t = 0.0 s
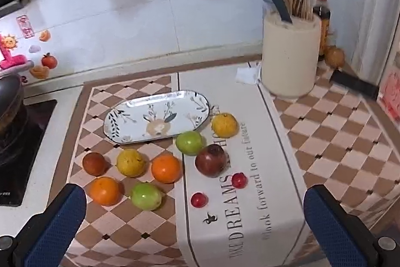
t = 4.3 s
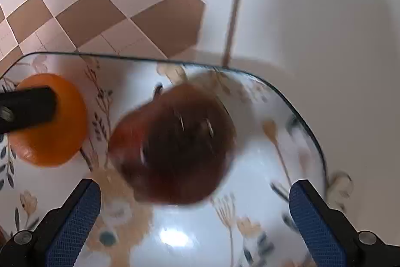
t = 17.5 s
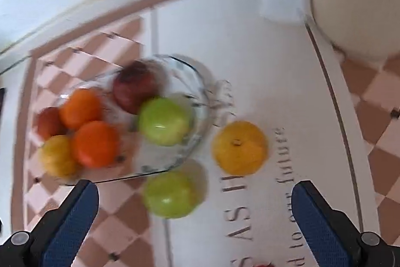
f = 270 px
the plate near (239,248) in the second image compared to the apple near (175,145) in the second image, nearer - the apple
